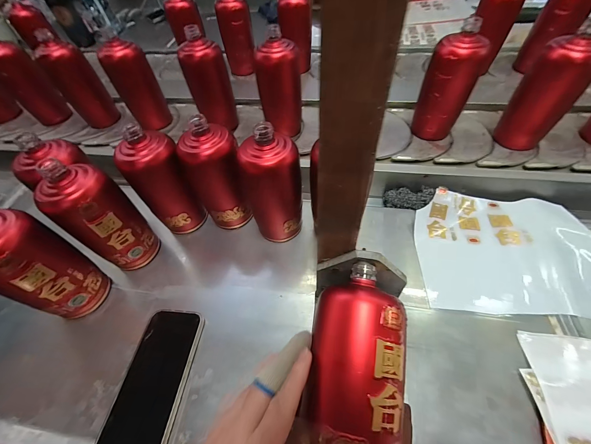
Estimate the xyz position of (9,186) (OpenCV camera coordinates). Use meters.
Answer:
(-0.619, -0.077, 0.565)

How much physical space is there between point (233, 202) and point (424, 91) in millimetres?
398

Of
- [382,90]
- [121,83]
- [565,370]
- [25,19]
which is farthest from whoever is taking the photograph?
[25,19]

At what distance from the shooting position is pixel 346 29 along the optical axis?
125 millimetres

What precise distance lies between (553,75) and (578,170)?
172 mm

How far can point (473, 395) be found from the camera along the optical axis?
0.293 meters

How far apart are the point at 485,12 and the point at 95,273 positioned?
89.4cm

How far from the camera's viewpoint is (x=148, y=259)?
1.395 feet

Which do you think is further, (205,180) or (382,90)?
(205,180)

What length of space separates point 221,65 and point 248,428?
566mm

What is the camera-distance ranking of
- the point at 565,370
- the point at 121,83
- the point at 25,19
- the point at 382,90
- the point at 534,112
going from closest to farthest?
the point at 382,90, the point at 565,370, the point at 534,112, the point at 121,83, the point at 25,19

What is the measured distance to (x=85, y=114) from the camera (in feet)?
2.024

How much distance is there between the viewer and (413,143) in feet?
1.710

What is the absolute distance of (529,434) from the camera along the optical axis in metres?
0.270

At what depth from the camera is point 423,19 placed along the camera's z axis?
36.42 inches

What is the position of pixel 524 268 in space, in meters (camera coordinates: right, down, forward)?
(0.339, 0.068, 0.387)

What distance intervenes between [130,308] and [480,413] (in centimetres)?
46.4

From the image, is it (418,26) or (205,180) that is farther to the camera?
(418,26)

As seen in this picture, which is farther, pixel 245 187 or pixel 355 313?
pixel 245 187

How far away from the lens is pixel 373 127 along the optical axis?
162 millimetres

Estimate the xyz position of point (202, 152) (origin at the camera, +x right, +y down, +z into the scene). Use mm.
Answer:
(-126, -94, 353)

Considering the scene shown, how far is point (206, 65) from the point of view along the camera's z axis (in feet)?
1.605

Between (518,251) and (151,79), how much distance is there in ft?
2.464
